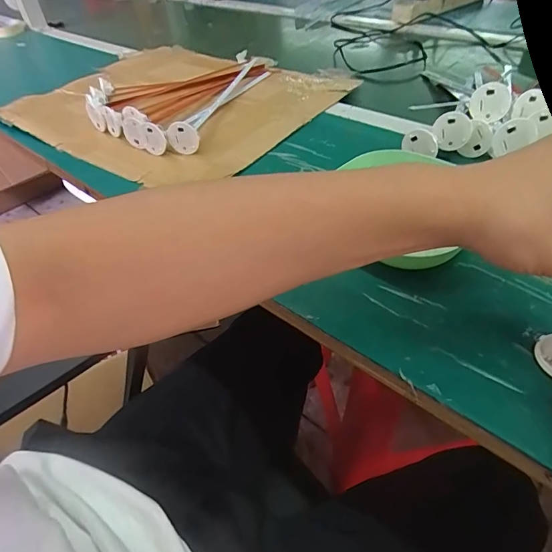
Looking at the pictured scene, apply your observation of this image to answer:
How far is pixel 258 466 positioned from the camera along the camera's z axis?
0.47 meters

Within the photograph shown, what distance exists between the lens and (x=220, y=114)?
56.5cm

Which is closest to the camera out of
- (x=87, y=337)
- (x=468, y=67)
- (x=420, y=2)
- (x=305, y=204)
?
(x=305, y=204)

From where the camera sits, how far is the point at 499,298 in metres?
0.30

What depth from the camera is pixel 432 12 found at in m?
0.91

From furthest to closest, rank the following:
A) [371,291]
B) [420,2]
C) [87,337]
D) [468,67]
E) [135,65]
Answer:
[420,2] > [135,65] > [468,67] > [371,291] > [87,337]

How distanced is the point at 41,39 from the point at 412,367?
119.7 cm

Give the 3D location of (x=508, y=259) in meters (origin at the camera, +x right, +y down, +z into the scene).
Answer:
(0.118, -0.008, 0.201)

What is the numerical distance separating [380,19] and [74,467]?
1.12 m

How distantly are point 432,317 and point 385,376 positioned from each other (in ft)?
0.20

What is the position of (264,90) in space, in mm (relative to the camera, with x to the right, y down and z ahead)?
(-19, -299, 642)

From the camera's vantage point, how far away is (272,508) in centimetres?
43.9

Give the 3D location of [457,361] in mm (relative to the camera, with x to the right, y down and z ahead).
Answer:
(121, 57, 266)

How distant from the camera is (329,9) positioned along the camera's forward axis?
105.5 centimetres

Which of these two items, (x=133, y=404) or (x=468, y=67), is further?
(x=468, y=67)

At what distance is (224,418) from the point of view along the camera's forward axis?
45.1 cm

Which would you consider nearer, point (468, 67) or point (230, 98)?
point (230, 98)

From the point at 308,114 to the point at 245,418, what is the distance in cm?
42.0

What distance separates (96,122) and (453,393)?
1.803 ft

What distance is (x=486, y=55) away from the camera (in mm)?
740

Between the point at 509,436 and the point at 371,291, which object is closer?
the point at 509,436

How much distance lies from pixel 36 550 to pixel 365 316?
0.804 ft

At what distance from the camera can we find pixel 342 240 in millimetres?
201
